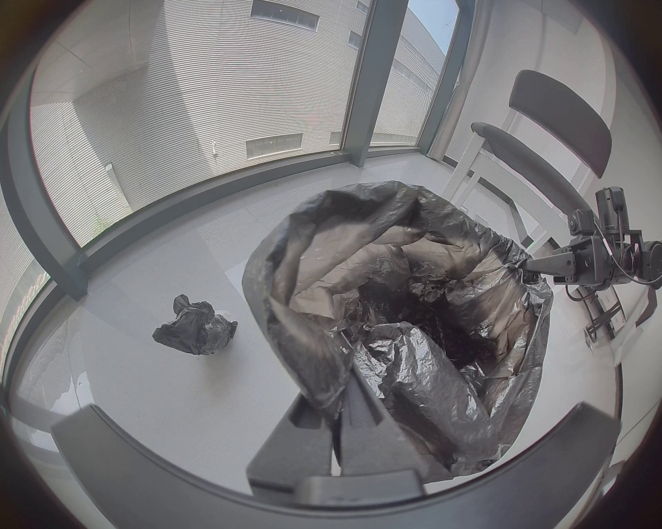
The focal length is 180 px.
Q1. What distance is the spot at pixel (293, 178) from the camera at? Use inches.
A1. 30.7 in from the camera.

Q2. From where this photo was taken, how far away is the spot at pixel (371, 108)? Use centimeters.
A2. About 72.5 cm from the camera.

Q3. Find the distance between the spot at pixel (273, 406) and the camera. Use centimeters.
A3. Estimated at 26.2 cm.

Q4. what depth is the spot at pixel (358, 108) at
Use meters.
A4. It's roughly 0.763 m from the lens.

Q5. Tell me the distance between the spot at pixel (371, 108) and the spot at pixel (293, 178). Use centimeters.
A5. Approximately 56.2 cm.

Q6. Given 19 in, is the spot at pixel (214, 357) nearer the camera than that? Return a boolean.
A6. True

